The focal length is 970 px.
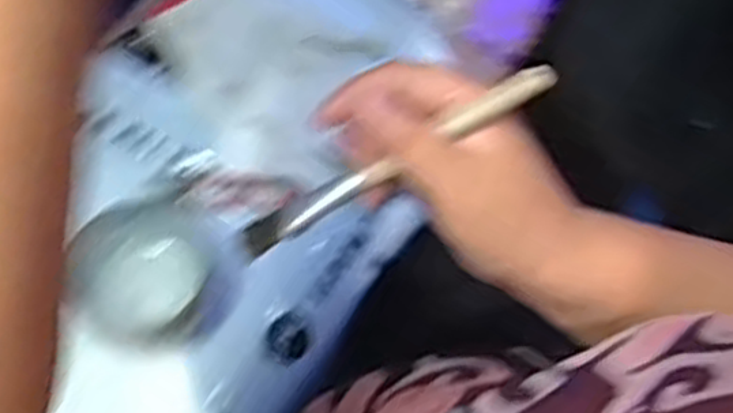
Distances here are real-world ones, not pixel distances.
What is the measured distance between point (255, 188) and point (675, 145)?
387 mm

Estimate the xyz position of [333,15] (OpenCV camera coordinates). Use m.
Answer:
(-0.024, -0.134, 0.678)

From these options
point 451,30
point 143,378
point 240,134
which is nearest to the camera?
point 143,378

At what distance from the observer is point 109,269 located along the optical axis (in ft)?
1.944

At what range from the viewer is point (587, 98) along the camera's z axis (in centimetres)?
83.3

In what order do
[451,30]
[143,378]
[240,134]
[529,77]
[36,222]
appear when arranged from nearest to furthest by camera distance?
[36,222], [529,77], [143,378], [240,134], [451,30]

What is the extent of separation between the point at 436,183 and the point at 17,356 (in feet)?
0.712

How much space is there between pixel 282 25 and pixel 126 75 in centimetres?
11.5

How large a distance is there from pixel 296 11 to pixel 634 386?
1.400ft

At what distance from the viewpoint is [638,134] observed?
83.7 centimetres

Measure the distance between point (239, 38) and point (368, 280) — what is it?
0.632 ft

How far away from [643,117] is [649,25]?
7.8 cm

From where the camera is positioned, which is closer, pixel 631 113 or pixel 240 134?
pixel 240 134

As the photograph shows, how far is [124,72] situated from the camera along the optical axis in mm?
670

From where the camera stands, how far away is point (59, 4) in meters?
0.228

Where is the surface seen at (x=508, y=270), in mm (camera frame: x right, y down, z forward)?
(64, 29, 437)

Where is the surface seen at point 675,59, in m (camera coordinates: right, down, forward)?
(0.259, -0.124, 0.816)

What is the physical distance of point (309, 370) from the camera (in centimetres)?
62.2

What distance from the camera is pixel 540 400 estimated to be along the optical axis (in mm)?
339

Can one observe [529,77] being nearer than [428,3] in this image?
Yes

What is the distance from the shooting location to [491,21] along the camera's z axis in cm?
73.7

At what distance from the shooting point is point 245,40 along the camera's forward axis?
676 millimetres

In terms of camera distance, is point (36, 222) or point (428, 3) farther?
point (428, 3)
